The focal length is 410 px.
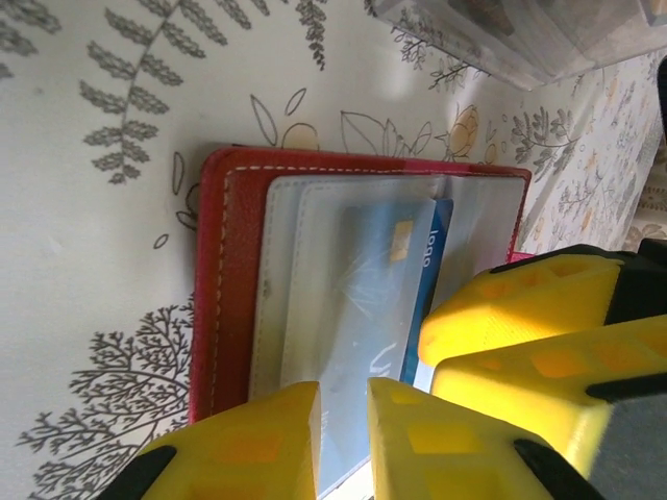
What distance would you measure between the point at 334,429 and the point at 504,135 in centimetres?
12.6

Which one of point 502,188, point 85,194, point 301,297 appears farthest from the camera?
point 502,188

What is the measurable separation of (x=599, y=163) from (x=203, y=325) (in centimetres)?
33.0

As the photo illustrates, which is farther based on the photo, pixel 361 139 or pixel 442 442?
pixel 361 139

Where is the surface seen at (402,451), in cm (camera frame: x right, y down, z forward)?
(1.0, 3.0, 6.1)

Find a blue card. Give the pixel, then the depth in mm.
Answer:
(426, 261), 126 mm

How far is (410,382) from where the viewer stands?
142 mm

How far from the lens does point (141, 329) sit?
7.1 cm

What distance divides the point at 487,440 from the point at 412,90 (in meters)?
0.085

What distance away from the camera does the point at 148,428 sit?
0.078 meters

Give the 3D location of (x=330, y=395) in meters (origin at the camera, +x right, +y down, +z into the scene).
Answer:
(-0.002, 0.039, 0.108)

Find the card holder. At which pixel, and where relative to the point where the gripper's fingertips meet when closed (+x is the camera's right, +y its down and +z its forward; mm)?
[231, 261], offset (-21, -32, -21)

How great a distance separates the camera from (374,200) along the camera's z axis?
97 millimetres

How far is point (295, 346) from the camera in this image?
0.092 meters

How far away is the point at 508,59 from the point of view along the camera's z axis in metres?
0.132

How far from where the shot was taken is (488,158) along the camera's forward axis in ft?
0.508

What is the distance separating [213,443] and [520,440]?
4.9cm

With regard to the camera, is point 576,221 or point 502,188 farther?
point 576,221

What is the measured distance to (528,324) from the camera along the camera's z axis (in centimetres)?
12.5
